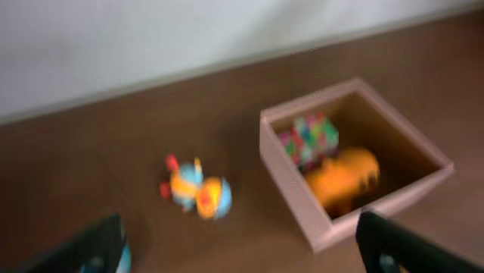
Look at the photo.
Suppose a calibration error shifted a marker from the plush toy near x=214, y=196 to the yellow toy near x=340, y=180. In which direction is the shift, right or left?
right
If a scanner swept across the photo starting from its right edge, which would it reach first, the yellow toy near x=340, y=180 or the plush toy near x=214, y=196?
the yellow toy
